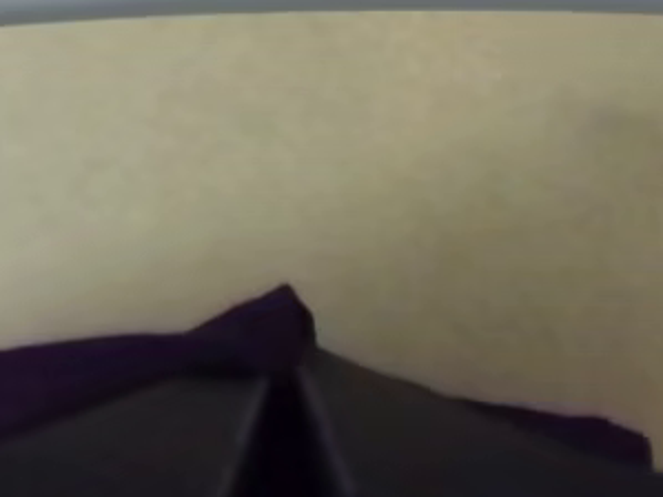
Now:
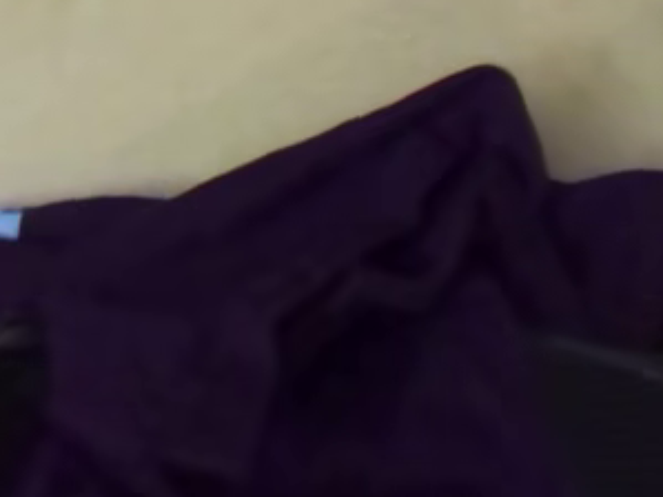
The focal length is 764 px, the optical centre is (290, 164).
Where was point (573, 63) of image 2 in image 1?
[444, 193]
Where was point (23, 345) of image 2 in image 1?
on the gripper
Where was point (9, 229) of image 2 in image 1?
out of view
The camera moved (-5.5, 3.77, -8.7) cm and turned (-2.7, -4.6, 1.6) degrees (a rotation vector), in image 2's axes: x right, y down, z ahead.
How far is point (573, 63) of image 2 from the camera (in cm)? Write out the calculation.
Same point in image 1: (444, 193)
Lens distortion: too large to triangulate
Depth ≈ 29.3 cm
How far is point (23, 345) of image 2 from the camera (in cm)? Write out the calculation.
Same point in image 1: it moves with the camera, so can't triangulate
Depth ≈ 9.4 cm
